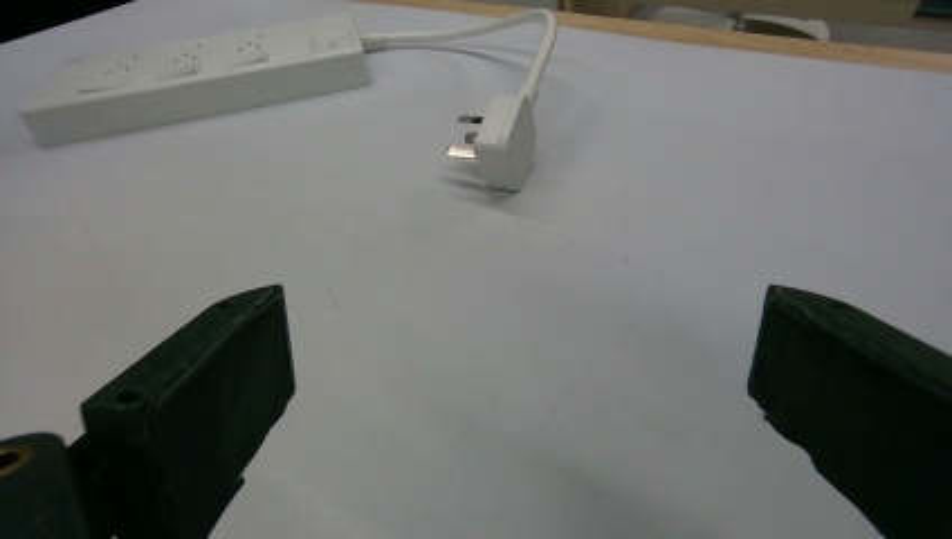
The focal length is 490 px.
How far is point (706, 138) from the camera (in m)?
0.256
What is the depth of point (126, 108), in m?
0.307
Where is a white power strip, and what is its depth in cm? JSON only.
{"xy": [194, 79], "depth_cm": 30.8}
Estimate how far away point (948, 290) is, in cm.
17.3
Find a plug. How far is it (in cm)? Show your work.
Pixel: (501, 142)
Endpoints: (482, 177), (510, 94)
Span in pixels = sqrt((510 - 482)**2 + (177 - 94)**2) = 88 px
True span ~ 3.9 cm
Depth = focal length * true span / span in pixels = 490 * 3.9 / 88 = 21.7 cm
